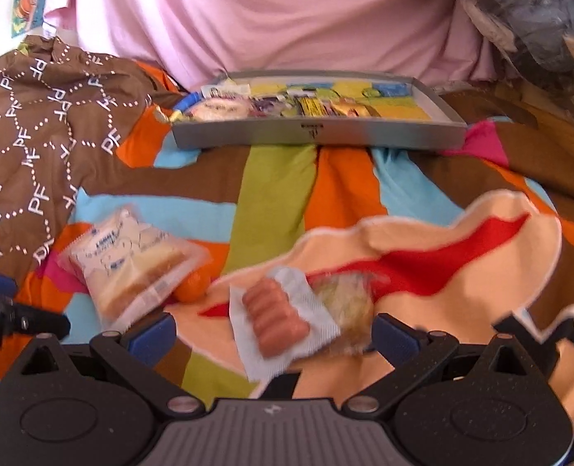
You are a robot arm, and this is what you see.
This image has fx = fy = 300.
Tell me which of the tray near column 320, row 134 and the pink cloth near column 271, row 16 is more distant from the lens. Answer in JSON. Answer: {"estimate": "pink cloth"}
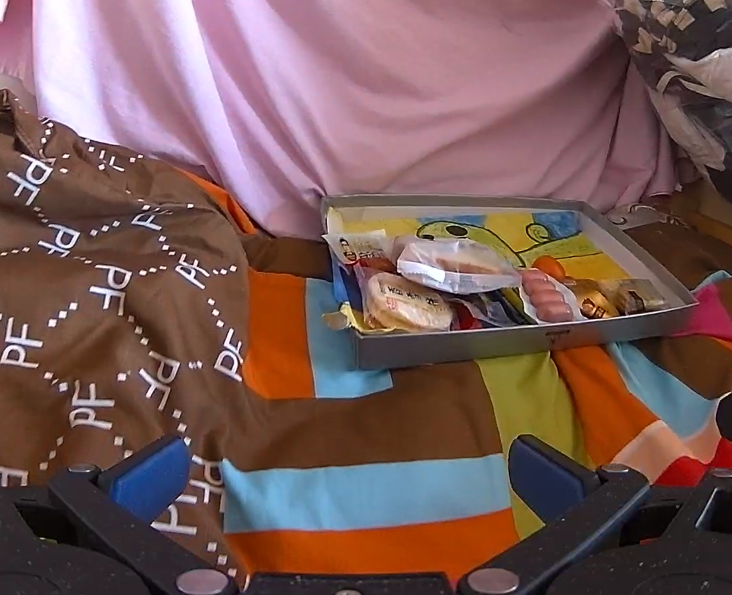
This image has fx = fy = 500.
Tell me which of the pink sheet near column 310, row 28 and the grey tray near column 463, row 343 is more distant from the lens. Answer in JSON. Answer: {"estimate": "pink sheet"}
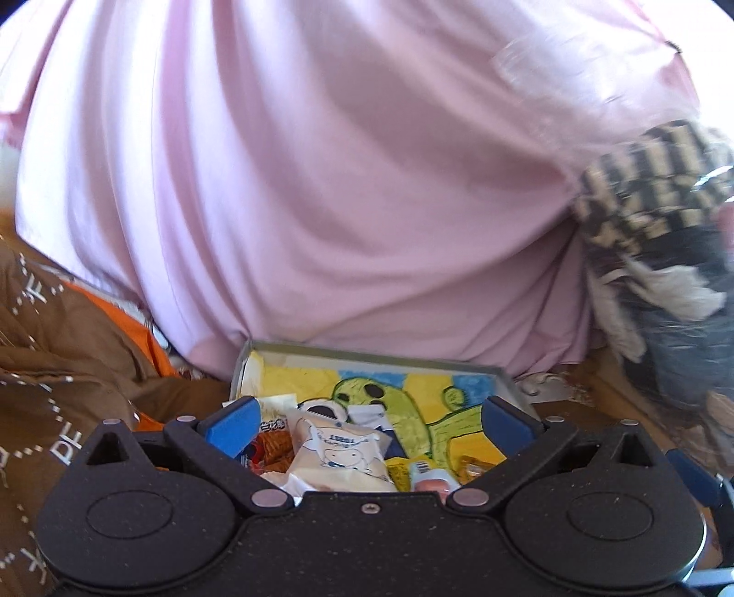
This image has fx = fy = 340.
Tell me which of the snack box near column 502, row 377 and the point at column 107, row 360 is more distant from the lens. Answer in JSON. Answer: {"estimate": "snack box near column 502, row 377"}
